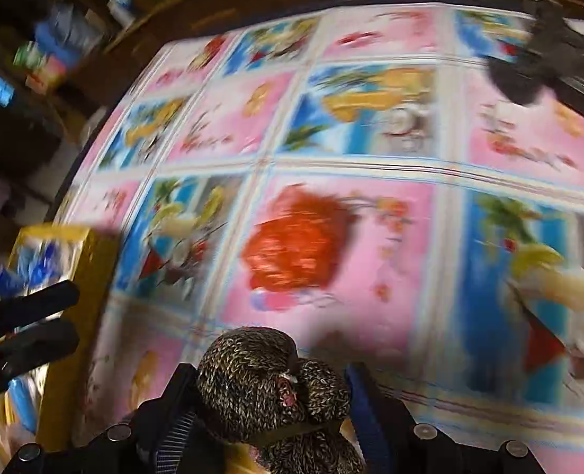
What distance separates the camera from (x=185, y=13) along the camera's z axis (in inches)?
40.78

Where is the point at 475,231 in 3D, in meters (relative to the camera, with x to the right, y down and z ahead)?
(0.109, -0.007, 0.173)

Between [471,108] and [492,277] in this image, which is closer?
[492,277]

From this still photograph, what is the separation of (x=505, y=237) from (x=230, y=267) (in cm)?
18.2

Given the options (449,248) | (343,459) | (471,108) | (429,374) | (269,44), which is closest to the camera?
(343,459)

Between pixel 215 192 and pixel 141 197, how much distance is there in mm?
101

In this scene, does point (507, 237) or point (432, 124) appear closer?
point (507, 237)

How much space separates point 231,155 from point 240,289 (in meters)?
0.129

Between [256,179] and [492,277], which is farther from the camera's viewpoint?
[256,179]

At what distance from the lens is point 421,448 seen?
6.7 centimetres

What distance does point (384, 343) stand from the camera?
0.539ft

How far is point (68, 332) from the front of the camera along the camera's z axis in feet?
0.364

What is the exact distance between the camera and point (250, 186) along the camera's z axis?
0.254 meters

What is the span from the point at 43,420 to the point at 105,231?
208 mm

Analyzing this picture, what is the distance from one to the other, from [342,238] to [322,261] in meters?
0.019

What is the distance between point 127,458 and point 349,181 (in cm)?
20.3

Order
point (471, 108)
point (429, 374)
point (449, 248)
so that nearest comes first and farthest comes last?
1. point (429, 374)
2. point (449, 248)
3. point (471, 108)

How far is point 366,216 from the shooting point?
0.670 feet

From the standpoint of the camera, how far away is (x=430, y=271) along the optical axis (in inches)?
6.80

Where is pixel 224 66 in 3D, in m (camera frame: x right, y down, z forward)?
(-0.083, -0.228, 0.383)

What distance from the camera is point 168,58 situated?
1.529ft

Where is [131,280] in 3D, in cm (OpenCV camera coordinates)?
(-14.2, 3.5, 26.2)

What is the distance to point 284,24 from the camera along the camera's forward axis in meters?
0.388
